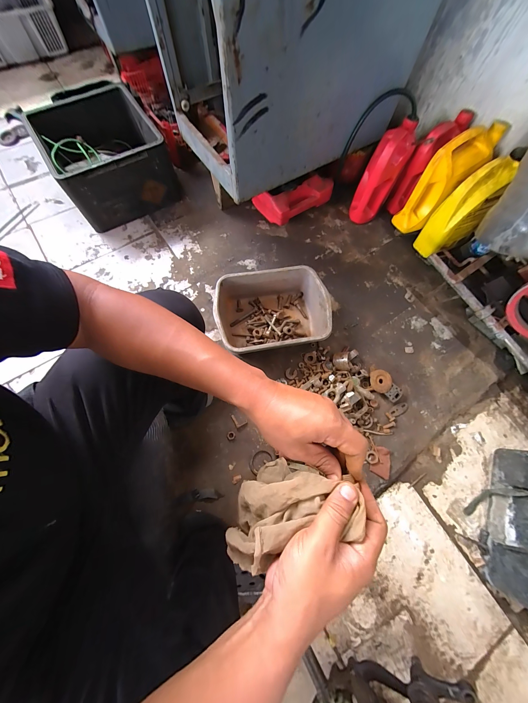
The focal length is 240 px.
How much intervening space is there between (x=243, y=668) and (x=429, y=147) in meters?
1.116

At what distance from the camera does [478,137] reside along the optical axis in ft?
2.149

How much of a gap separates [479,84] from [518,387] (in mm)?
875

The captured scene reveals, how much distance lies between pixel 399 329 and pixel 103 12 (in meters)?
1.555

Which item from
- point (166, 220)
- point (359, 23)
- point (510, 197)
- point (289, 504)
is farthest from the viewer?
point (166, 220)

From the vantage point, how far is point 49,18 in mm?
959

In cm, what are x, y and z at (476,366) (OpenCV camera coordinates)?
(67.8, 4.7, 76.2)

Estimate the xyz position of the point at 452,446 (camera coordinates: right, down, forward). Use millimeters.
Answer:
(565, 286, 718)

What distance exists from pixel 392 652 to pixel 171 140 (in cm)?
169.7

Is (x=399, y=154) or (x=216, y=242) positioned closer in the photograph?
(x=399, y=154)

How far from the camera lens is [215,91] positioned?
2.337 feet

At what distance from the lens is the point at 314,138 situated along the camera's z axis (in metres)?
0.687

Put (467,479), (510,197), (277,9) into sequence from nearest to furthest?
1. (277,9)
2. (510,197)
3. (467,479)

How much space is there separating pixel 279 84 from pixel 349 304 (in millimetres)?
594

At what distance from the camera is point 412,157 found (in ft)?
2.467

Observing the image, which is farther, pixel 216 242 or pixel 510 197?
pixel 216 242

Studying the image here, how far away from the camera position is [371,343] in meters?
0.803

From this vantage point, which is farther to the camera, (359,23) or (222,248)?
(222,248)

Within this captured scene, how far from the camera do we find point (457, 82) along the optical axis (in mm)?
675

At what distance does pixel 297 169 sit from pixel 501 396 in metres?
0.963

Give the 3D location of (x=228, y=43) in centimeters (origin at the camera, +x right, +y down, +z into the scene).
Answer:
(-6.3, -55.1, 42.8)

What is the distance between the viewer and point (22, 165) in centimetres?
88.2

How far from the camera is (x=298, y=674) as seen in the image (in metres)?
0.560
